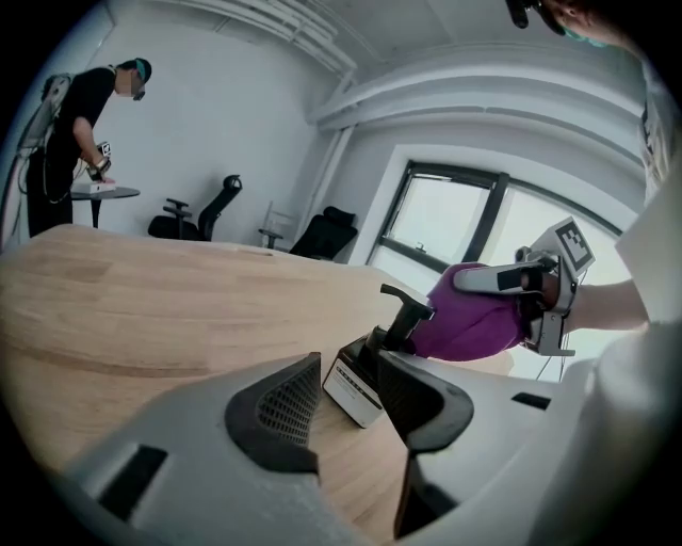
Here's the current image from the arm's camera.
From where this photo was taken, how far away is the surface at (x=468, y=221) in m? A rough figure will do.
1.1 metres from the camera.

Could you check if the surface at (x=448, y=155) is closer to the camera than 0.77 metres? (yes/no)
No.

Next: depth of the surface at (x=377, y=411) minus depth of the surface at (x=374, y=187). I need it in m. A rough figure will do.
Approximately -1.2 metres.

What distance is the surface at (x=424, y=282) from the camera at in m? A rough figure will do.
Close to 1.3 metres.

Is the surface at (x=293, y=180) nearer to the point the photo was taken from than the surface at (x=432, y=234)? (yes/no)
No.

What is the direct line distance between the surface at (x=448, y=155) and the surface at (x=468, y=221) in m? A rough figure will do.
Around 0.6 metres.

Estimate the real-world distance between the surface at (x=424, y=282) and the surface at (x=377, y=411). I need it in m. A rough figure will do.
1.4 metres or so.

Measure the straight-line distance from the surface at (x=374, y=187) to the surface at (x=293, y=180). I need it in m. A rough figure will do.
My estimate is 1.1 metres.

